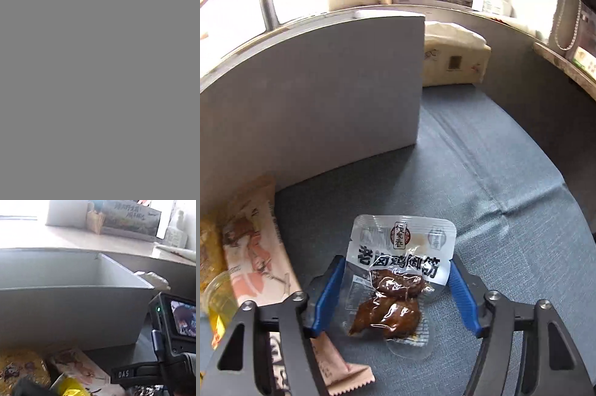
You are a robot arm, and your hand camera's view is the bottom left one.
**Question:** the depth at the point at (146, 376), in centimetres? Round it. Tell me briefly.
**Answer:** Looking through the camera, the point at (146, 376) is about 22cm away.

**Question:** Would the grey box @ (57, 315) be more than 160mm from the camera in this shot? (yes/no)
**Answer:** Yes.

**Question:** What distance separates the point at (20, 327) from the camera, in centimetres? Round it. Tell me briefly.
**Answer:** The point at (20, 327) has a depth from the camera of 31cm.

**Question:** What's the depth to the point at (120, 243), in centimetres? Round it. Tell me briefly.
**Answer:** In this image, the depth of the point at (120, 243) is roughly 74cm.

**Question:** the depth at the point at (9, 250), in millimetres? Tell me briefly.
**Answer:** The point at (9, 250) has a depth from the camera of 450mm.

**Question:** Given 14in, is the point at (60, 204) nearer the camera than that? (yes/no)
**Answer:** No.

